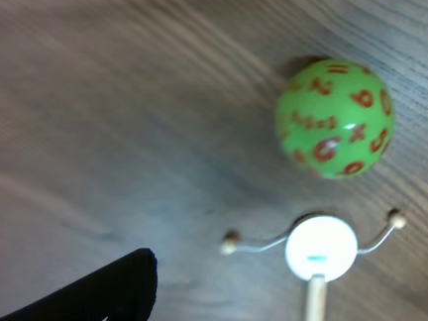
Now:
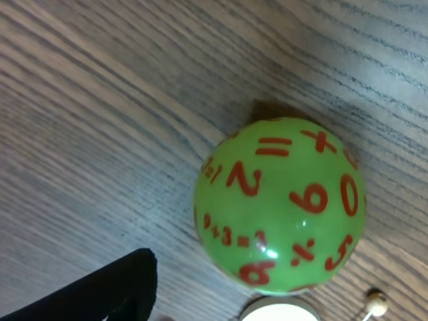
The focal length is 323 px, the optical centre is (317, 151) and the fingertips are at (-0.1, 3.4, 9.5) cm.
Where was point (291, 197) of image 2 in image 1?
[351, 95]
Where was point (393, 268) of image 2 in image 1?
[410, 192]
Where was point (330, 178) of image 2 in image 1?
[374, 89]
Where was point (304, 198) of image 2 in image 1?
[359, 97]
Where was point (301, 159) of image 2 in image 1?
[356, 75]
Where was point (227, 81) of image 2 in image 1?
[292, 42]
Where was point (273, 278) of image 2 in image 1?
[337, 154]
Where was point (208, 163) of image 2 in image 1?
[291, 84]
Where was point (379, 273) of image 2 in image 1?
[399, 197]
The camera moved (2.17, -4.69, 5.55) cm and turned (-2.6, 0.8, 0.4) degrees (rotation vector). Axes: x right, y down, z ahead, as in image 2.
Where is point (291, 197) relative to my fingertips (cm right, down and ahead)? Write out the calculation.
In image 1: (351, 95)
Lens distortion: small
Without the rotation = (351, 95) rotated by (2.6, -0.8, -0.4) degrees = (346, 80)
Shift in y = 80 - 197 = -117 px
Pixels from centre = 80 - 151 = -71 px
Depth = (focal length * move down - pixels from centre * move ahead) / shift = (323 * (-4.69) - (-71) * 5.55) / (-117) = (-1514.87 - (-394.05)) / (-117) = -1120.82 / (-117) = 9.6 cm
Right of the camera = (x - centre x) * depth / focal length = (291 - 317) * 9.6 / 323 = -0.8 cm
Down from the camera = (y - centre y) * depth / focal length = (197 - 151) * 9.6 / 323 = 1.4 cm
Offset = (right, down, depth) - fingertips = (-0.8, 1.4, 9.6) - (-0.1, 3.4, 9.5) = (-0.7, -2.0, 0.1) cm
If I closed now, would that point be between the fingertips? maybe
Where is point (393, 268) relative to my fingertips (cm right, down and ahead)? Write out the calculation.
In image 1: (410, 192)
Lens distortion: small
Without the rotation = (410, 192) rotated by (2.6, -0.8, -0.4) degrees = (405, 176)
Shift in y = 176 - 268 = -92 px
Pixels from centre = 176 - 151 = 25 px
Depth = (focal length * move down - pixels from centre * move ahead) / shift = (323 * (-4.69) - 25 * 5.55) / (-92) = (-1514.87 - 138.75) / (-92) = -1653.62 / (-92) = 18.0 cm
Right of the camera = (x - centre x) * depth / focal length = (393 - 317) * 18.0 / 323 = 4.2 cm
Down from the camera = (y - centre y) * depth / focal length = (268 - 151) * 18.0 / 323 = 6.5 cm
Offset = (right, down, depth) - fingertips = (4.2, 6.5, 18.0) - (-0.1, 3.4, 9.5) = (4.3, 3.1, 8.5) cm
If I closed now, would that point be between the fingertips? no
